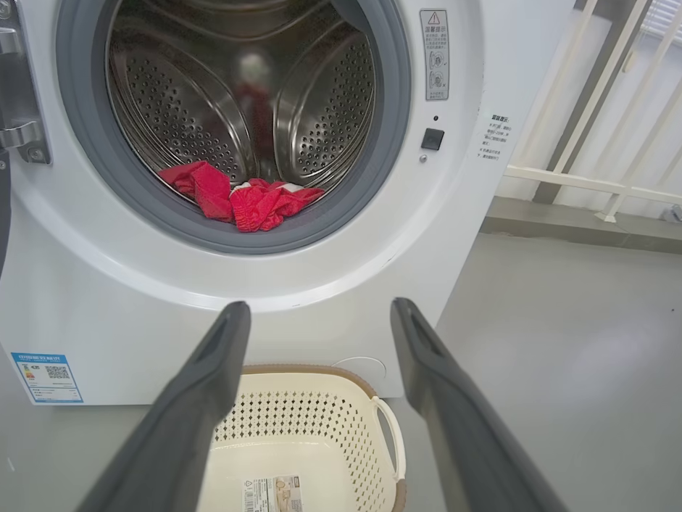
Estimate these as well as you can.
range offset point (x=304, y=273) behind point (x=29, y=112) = 16.1 centimetres
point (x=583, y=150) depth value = 141.0 centimetres
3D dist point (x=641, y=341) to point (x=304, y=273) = 110.6 centimetres
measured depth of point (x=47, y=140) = 31.6 centimetres
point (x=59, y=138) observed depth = 31.9 centimetres
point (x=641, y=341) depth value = 101.2 centimetres
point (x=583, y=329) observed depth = 101.0 centimetres
